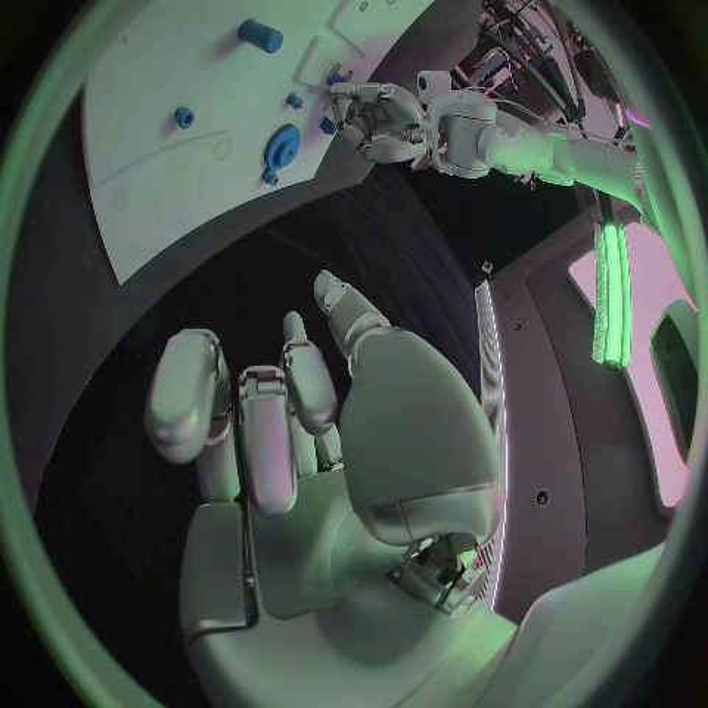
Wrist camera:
1. Tell me how far it is between pixel x=486, y=288 and pixel x=201, y=264. In feet, please. Tell me briefly.
Pixel x=486, y=288 and pixel x=201, y=264 sit about 10.0 feet from each other.
2. From the camera's point of view, which is nearer: pixel x=201, y=264 or pixel x=494, y=241? Tell me briefly.
Of pixel x=494, y=241 and pixel x=201, y=264, the one nearer the lens is pixel x=201, y=264.
3. Is pixel x=272, y=176 farther from the camera than pixel x=512, y=255? Write 1 for yes and 0 for no.
0
4. If I drew a straight line from pixel x=272, y=176 to pixel x=487, y=241, how long would it be? In feet, please. Tell me briefly.
In the real scene, pixel x=272, y=176 and pixel x=487, y=241 are separated by 10.1 feet, point to point.
5. Depth reading at pixel x=483, y=272? In feet, please. Tell me briefly.
From where the picture was taken, pixel x=483, y=272 is about 7.9 feet away.
6. distance from pixel x=512, y=255 to pixel x=494, y=241? In feet, please. Tell me briefly.
The vector from pixel x=512, y=255 to pixel x=494, y=241 has a length of 1.2 feet.
7. Please tell me the depth of pixel x=487, y=241 as seen from the camera. In feet, please. Tell me briefly.
The distance from the camera to pixel x=487, y=241 is 7.4 feet.
